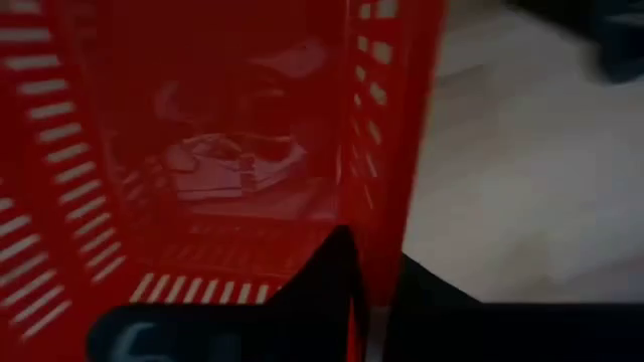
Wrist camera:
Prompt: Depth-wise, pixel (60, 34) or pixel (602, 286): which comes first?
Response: Pixel (60, 34)

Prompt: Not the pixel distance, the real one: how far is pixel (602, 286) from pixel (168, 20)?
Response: Approx. 26.5 centimetres

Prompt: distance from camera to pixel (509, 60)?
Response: Approx. 12.2 centimetres

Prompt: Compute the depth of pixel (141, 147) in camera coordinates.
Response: Approx. 12.7 centimetres

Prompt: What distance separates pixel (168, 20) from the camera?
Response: Approx. 10.8 centimetres

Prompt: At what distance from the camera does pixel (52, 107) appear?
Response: Approx. 11.2 centimetres

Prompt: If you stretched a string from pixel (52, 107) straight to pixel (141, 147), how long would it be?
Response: Approx. 3.0 centimetres

